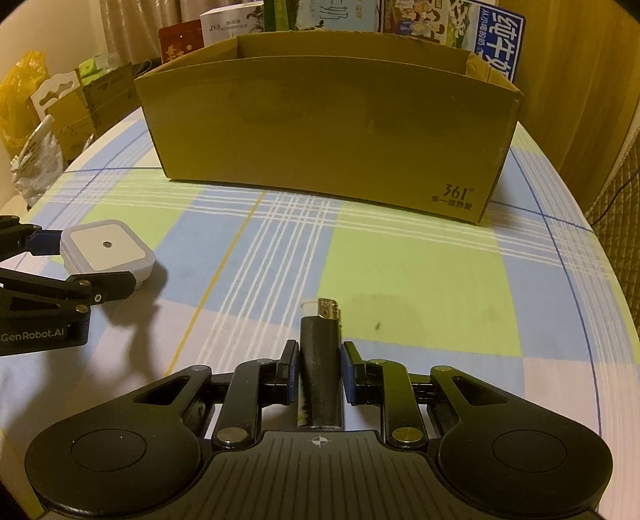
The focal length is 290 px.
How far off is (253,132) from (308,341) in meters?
0.183

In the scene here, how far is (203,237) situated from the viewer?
0.787 ft

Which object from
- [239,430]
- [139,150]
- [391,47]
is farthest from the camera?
[139,150]

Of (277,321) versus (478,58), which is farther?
(478,58)

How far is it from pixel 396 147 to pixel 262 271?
0.138 m

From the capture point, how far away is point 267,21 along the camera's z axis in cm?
39.5

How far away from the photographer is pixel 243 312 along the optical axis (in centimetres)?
19.2

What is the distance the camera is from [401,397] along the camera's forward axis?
73 millimetres

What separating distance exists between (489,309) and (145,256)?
0.825 ft

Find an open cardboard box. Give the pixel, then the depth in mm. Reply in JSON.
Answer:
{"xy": [328, 132], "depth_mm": 214}

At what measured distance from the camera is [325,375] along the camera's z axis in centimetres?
12.5

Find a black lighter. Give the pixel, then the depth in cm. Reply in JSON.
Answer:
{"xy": [320, 360], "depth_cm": 13.1}

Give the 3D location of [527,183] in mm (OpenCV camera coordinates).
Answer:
(260, -116, 294)

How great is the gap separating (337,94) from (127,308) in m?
0.221

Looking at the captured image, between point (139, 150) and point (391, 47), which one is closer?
point (391, 47)

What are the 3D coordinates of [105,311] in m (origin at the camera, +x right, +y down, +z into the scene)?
(-0.168, 0.027, 0.190)

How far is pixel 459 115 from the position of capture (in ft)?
0.565

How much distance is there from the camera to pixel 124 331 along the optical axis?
18.0cm

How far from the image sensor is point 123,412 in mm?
56
